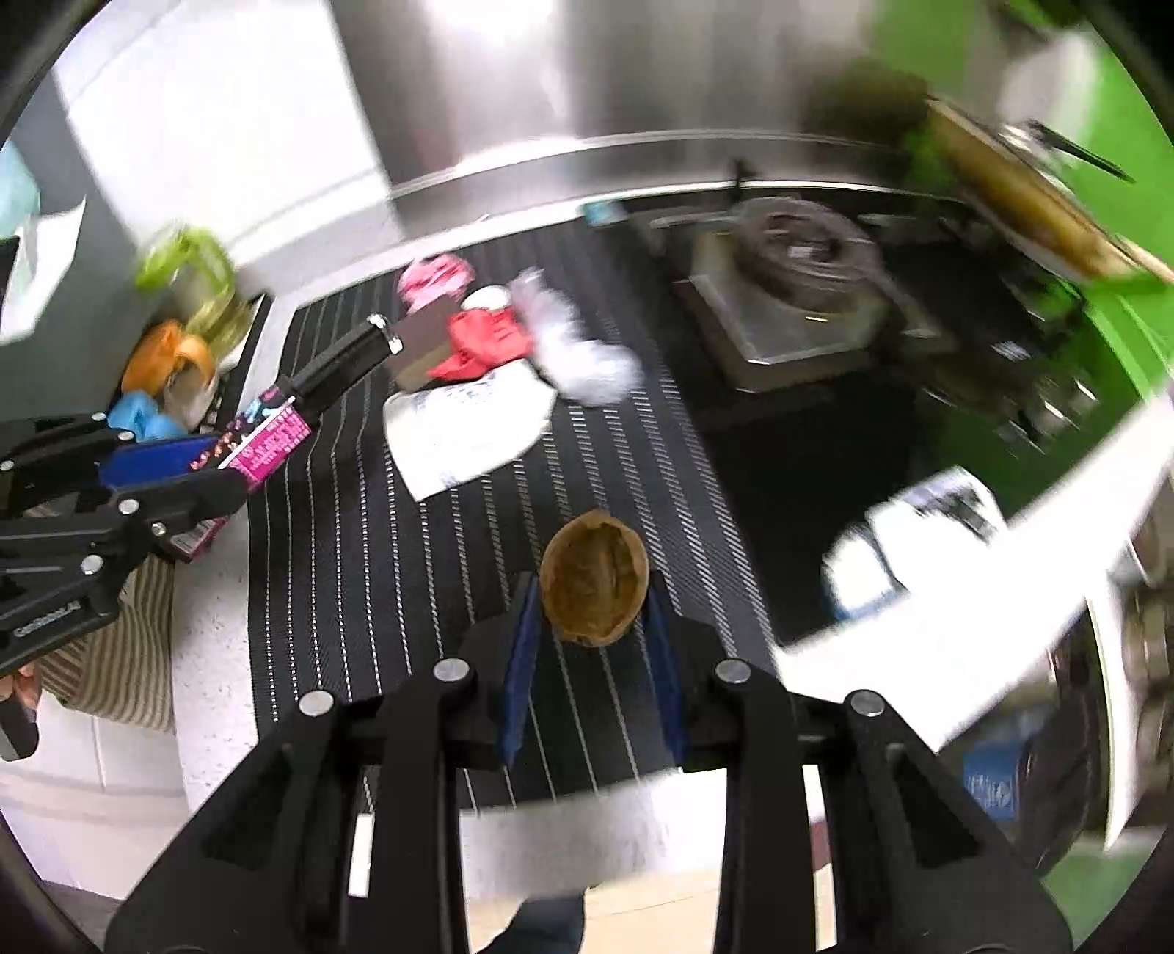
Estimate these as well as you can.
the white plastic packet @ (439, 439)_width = 0.05 meters
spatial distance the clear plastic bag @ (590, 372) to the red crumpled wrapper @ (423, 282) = 0.18 meters
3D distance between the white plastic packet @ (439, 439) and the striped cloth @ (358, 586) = 0.10 meters
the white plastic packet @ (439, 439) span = 0.10 meters
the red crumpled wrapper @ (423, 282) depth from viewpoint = 0.31 meters
